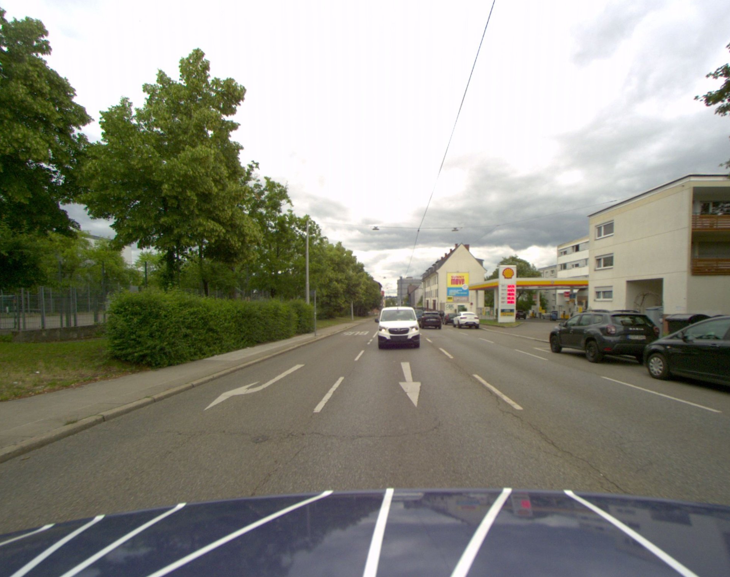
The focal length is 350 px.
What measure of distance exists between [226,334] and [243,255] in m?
5.07

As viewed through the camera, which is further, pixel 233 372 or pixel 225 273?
pixel 225 273

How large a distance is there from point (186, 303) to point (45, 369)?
11.3ft

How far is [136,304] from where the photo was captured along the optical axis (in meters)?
9.44

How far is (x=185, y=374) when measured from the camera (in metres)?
9.43

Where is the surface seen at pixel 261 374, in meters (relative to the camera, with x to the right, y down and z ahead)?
(-2.87, 2.46, 9.90)

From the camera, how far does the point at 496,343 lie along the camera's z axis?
1740cm

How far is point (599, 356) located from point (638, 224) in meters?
20.8

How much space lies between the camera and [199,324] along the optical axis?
11393 millimetres

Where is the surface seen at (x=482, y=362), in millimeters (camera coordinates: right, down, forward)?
(3897, 2453, 10992)

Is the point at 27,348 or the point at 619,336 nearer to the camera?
the point at 619,336

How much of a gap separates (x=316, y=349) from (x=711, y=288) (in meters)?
24.0

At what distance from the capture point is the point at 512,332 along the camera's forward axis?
26.0m

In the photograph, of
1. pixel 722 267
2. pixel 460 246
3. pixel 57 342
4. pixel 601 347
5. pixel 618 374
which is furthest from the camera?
pixel 460 246

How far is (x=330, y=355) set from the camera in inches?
544

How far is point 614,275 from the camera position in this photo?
27.0 meters

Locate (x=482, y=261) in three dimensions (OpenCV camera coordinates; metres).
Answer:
(26.78, -5.88, 77.17)

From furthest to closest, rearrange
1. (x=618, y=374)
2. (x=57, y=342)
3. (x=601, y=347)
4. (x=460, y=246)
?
(x=460, y=246) → (x=57, y=342) → (x=601, y=347) → (x=618, y=374)

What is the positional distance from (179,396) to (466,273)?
74.7m

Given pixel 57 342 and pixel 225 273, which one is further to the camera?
pixel 225 273

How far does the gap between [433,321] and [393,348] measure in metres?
14.1

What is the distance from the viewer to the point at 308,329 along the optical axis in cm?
2449

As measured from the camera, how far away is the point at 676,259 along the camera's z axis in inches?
828
